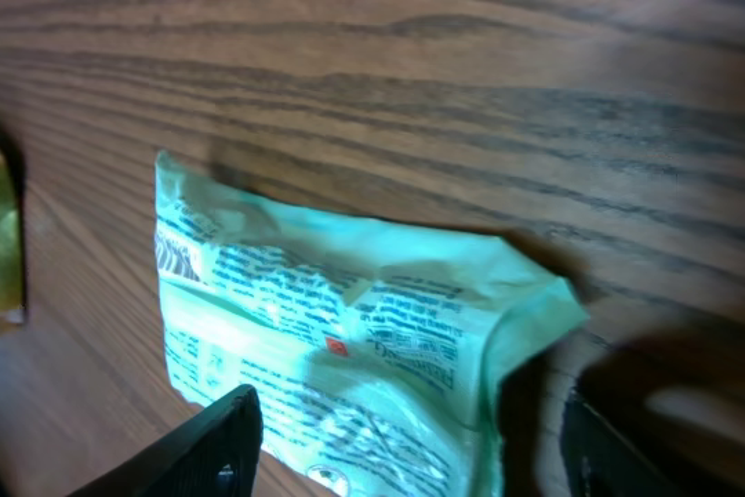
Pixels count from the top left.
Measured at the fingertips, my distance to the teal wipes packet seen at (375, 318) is 0.02 m.
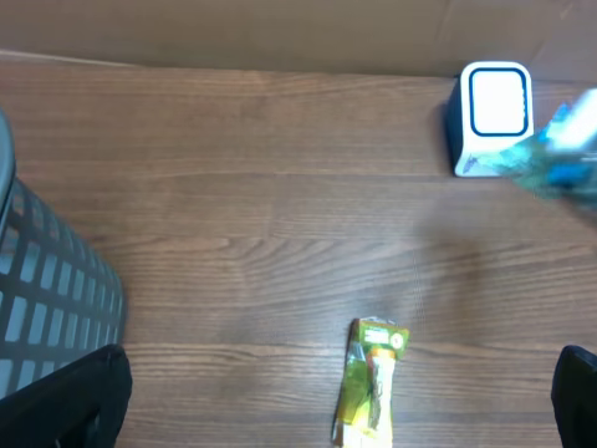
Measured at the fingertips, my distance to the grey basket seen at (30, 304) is 0.26 m.
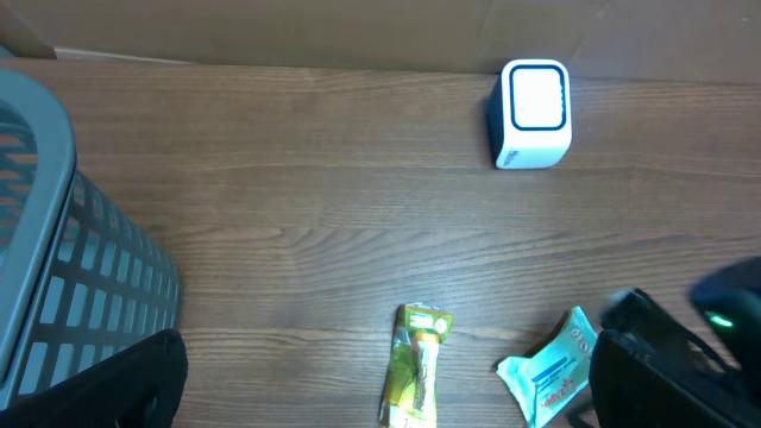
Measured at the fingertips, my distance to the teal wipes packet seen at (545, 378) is 0.41 m.
